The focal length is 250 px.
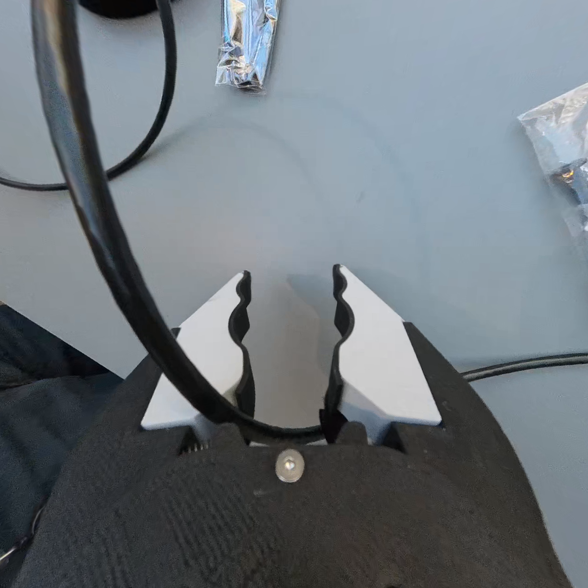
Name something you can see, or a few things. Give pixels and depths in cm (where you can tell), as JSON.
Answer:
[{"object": "grey table", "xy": [318, 175], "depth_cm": 16.5}, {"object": "small silvery bag", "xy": [245, 44], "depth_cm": 16.2}, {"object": "clear parts bag", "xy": [563, 165]}]

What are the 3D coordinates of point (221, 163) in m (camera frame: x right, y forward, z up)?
(-0.053, 0.182, 0.096)

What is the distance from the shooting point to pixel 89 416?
0.981ft

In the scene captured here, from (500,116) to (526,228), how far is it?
63 millimetres

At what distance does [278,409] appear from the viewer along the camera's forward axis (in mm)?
195

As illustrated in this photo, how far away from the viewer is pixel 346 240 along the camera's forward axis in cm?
16.6

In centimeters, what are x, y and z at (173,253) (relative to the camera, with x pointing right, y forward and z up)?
(-9.9, 20.3, 3.3)

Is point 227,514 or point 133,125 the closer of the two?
point 227,514

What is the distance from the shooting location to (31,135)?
22.9 centimetres

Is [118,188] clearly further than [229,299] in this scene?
Yes

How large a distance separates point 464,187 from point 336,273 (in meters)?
0.094

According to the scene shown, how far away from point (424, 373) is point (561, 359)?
0.130 meters

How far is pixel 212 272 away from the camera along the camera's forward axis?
0.196m

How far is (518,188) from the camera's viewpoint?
0.137m

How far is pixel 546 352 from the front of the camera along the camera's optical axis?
143 mm

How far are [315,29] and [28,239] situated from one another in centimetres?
31.3

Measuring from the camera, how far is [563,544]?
0.153m

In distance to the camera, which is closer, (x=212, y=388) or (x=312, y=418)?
(x=212, y=388)
